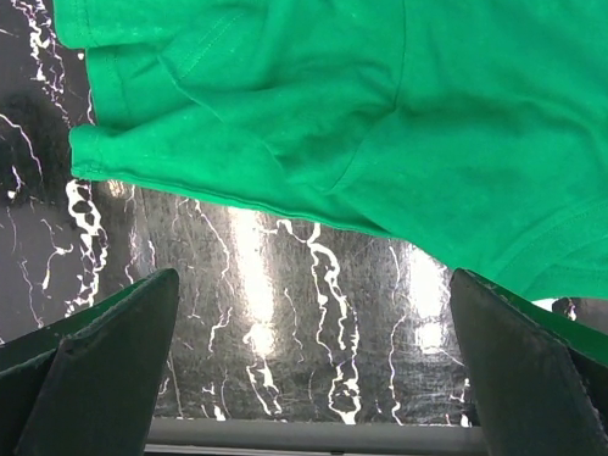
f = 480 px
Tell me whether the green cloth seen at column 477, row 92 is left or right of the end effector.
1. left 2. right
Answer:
2.
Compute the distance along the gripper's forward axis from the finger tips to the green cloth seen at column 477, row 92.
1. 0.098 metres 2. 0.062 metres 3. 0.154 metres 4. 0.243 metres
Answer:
3.
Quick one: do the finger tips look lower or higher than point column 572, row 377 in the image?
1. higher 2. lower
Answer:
1.
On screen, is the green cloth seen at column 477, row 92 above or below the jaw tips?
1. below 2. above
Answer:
2.
